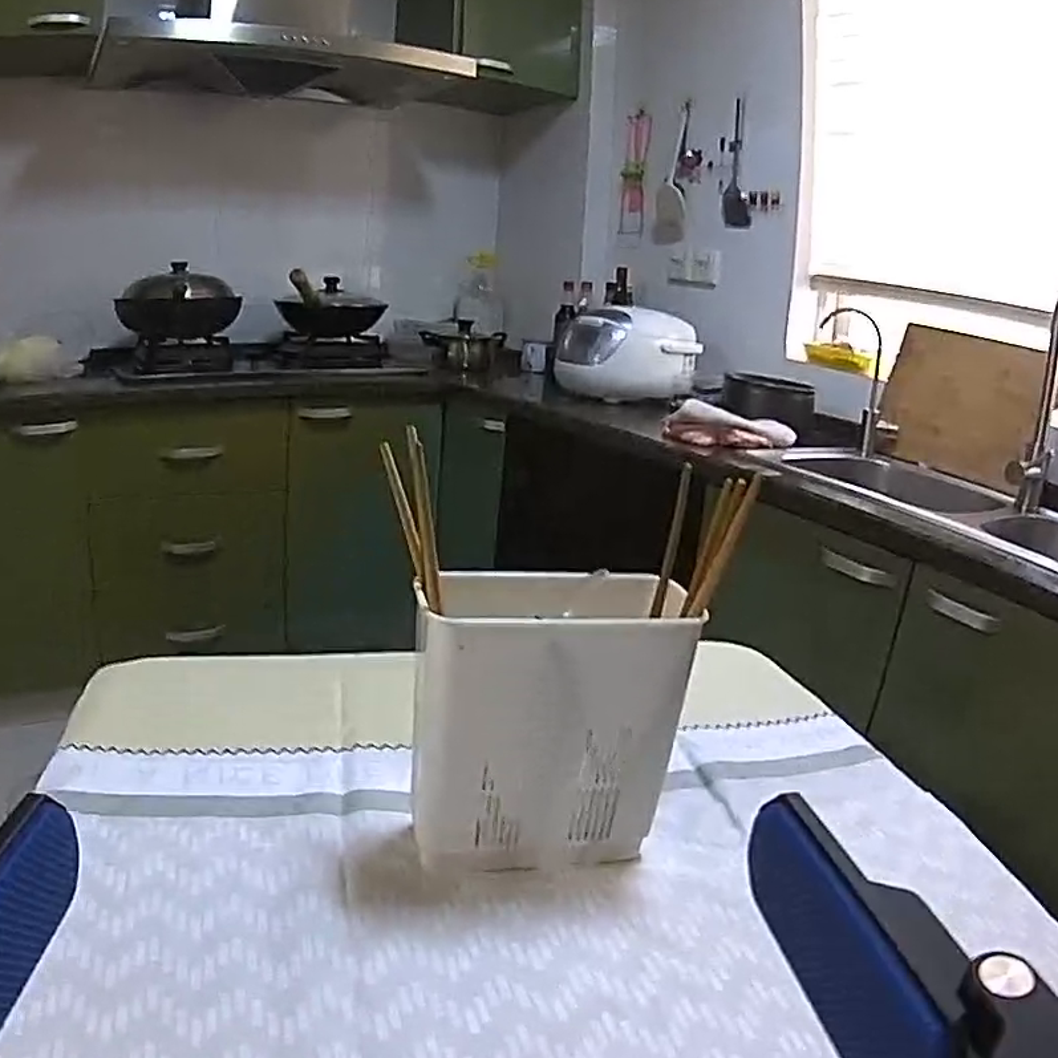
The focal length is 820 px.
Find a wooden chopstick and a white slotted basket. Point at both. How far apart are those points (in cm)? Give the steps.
Wooden chopstick: pixel (421, 590), depth ~ 41.3 cm
White slotted basket: pixel (547, 710), depth ~ 39.9 cm
Difference across the image ~ 8.6 cm
Depth difference = 41.3 - 39.9 = 1.4 cm
Distance = sqrt(difference across the image**2 + depth difference**2) = sqrt(8.6**2 + 1.4**2) = 8.7 cm
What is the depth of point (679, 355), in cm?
170.9
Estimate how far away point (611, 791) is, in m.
0.426
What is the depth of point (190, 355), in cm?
193.5
